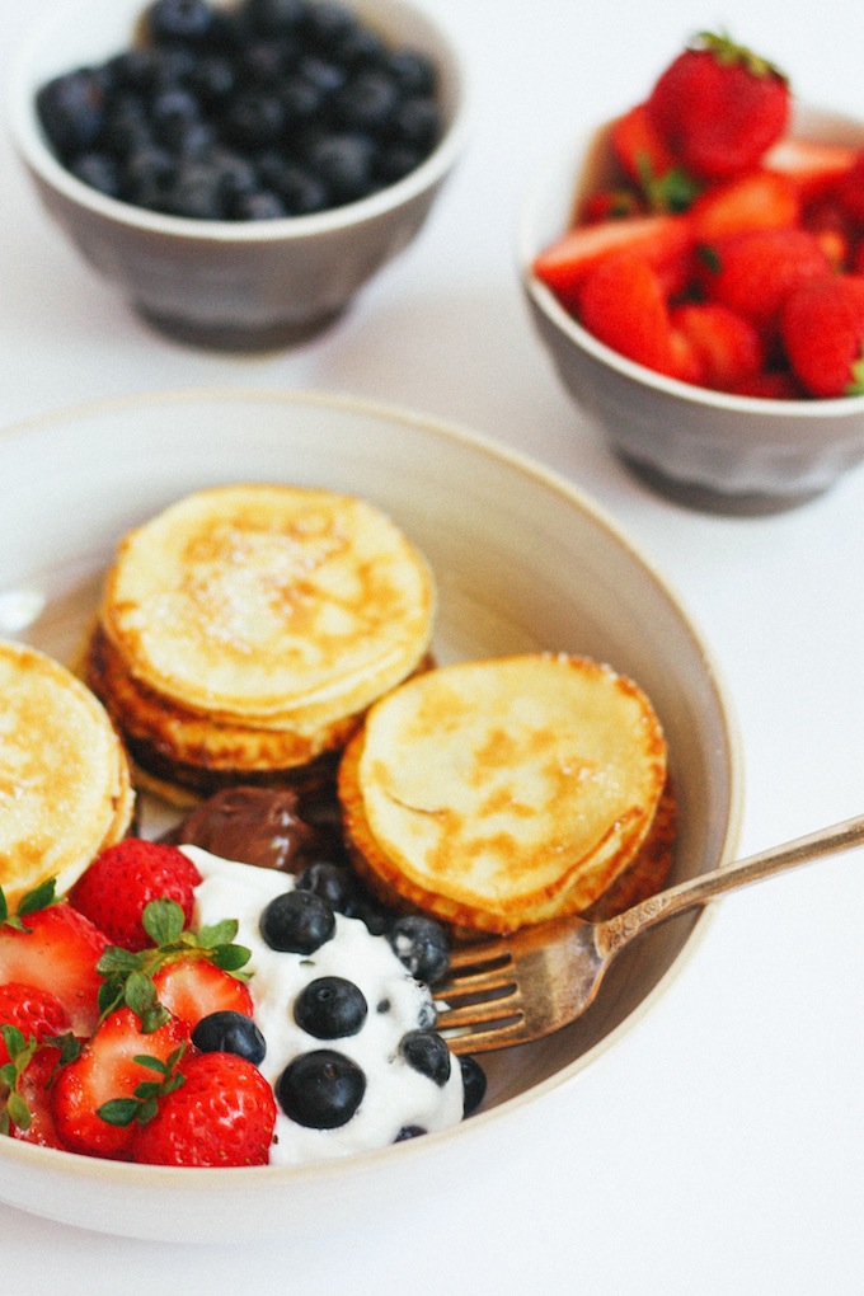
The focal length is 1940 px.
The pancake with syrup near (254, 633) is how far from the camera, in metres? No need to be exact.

0.45 metres, roughly.

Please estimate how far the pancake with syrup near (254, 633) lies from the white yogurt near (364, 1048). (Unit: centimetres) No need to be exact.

My estimate is 11 centimetres.

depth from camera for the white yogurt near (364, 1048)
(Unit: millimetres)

Its depth is about 386 millimetres.

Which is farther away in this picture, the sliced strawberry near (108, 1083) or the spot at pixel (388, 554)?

The spot at pixel (388, 554) is farther.

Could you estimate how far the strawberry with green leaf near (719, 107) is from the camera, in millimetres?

About 501 millimetres.

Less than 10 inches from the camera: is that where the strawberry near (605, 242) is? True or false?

false

